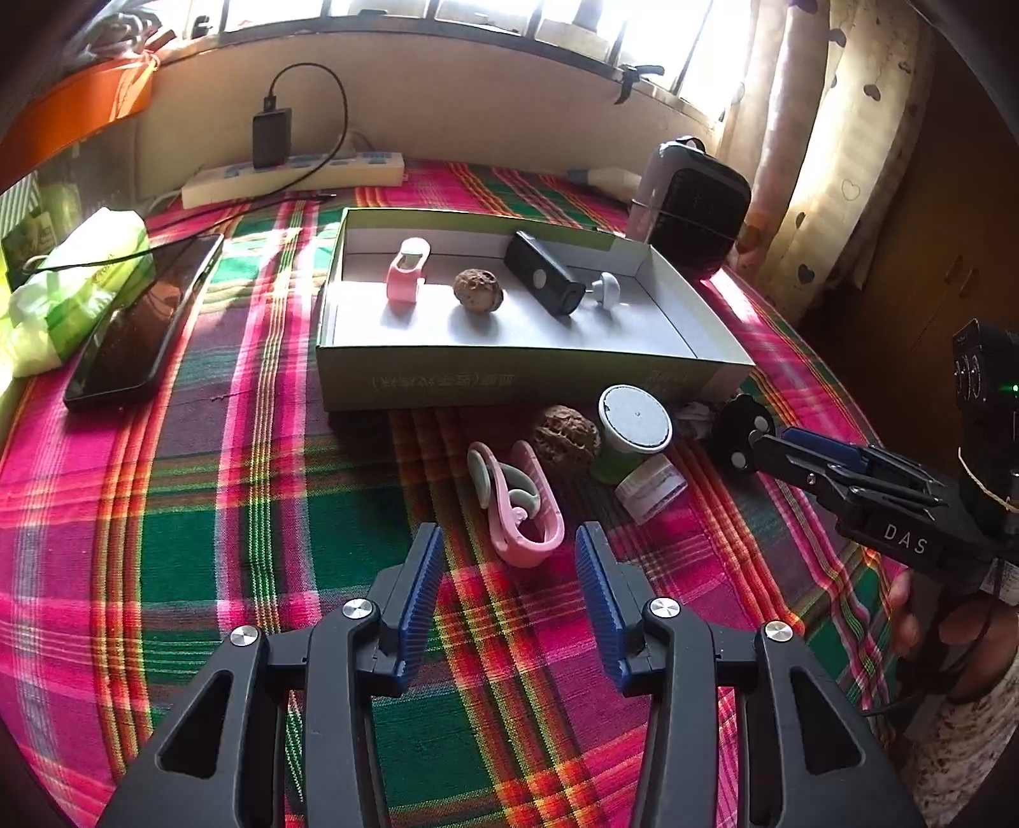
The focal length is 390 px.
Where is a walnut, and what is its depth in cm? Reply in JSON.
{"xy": [476, 288], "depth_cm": 20.1}
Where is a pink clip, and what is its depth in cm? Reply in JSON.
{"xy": [408, 265], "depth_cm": 21.0}
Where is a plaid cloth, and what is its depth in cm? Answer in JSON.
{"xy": [221, 504], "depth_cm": 11.8}
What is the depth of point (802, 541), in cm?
17.8
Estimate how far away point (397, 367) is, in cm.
14.5
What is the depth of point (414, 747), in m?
0.089
